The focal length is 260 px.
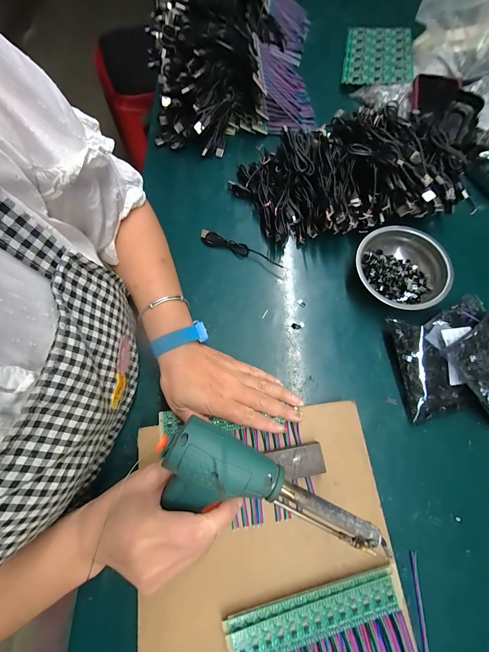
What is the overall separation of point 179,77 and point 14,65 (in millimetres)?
328

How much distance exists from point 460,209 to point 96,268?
1.936ft

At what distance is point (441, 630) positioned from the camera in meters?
0.28

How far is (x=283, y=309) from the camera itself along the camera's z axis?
388 millimetres

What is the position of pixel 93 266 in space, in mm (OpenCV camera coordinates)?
(-134, -53, 235)

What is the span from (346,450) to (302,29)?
0.85m

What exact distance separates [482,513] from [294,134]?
0.56 meters

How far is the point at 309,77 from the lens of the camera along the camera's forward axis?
0.61 m

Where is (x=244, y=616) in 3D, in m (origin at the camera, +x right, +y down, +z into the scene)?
(0.000, 0.267, 0.243)

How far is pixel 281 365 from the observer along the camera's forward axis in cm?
36.6

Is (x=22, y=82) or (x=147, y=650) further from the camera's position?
(x=147, y=650)

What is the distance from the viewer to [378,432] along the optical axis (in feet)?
1.10

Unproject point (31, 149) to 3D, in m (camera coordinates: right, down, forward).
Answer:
(-0.155, -0.128, 0.191)

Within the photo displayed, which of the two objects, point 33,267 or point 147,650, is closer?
point 33,267

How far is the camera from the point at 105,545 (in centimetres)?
21.9

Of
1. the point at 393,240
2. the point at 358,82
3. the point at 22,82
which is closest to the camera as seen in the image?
the point at 22,82

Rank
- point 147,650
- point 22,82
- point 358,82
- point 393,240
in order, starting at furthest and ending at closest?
point 358,82, point 393,240, point 147,650, point 22,82

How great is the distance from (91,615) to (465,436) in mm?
476

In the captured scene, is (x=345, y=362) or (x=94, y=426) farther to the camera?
(x=345, y=362)

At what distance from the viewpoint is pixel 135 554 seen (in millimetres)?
195

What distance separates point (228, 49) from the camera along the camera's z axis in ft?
1.27

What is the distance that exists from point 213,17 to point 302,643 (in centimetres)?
74.9

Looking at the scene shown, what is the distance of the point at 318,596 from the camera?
24.6cm
